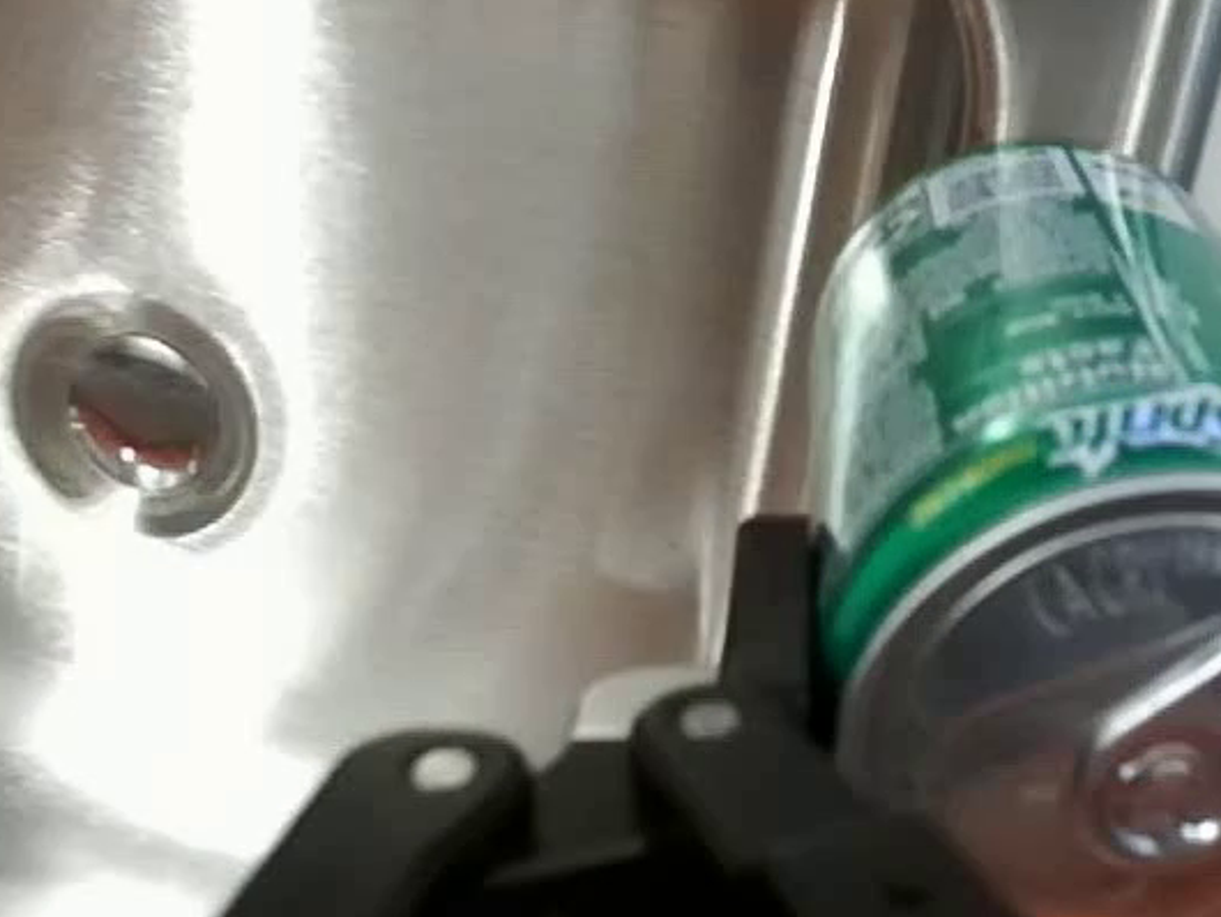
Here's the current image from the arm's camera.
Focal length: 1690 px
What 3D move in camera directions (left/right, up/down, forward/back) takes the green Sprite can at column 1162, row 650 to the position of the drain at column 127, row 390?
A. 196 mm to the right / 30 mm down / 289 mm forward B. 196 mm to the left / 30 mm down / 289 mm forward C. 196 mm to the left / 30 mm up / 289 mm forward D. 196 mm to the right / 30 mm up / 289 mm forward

C. 196 mm to the left / 30 mm up / 289 mm forward

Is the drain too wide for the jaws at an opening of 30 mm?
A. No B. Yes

B. Yes

